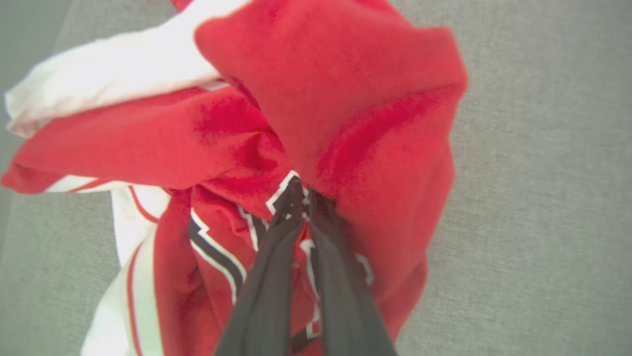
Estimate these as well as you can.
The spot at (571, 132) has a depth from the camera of 0.140 m.
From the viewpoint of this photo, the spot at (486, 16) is 0.150 m away.
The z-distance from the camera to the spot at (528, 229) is 0.135 m.
